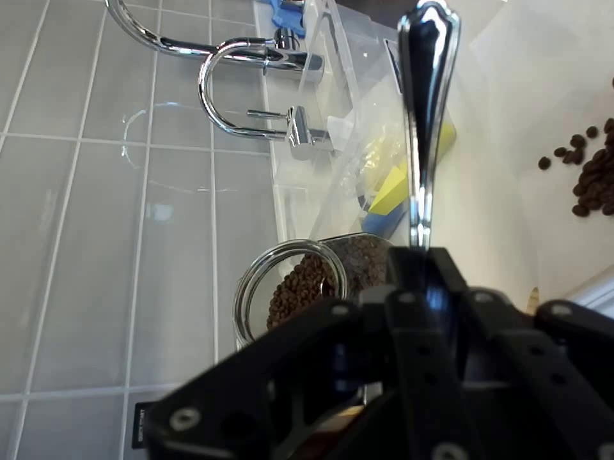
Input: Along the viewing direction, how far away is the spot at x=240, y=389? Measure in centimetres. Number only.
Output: 9.2
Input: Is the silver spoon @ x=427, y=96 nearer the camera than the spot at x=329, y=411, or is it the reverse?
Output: spot at x=329, y=411
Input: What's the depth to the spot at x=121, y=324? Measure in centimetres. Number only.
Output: 65.7
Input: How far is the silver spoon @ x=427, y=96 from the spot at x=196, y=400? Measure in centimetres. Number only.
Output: 11.1
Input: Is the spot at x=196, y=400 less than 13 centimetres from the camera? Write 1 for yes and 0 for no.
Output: 1
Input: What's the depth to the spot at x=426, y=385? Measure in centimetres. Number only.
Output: 8.5
